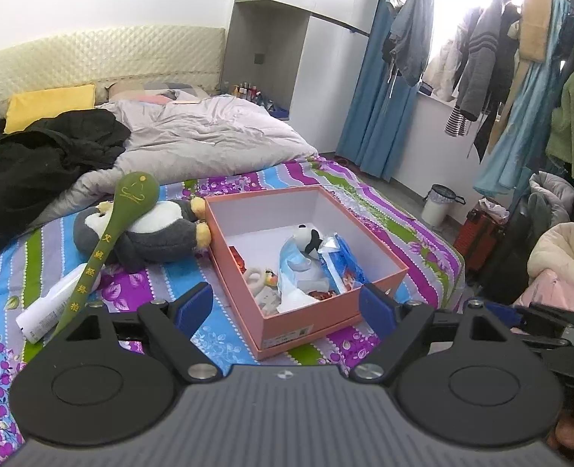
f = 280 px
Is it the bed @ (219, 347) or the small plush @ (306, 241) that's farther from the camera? the small plush
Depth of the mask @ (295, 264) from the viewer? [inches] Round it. roughly 25 in
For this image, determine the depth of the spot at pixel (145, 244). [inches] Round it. roughly 20 in
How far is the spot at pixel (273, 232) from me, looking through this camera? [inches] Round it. roughly 29 in
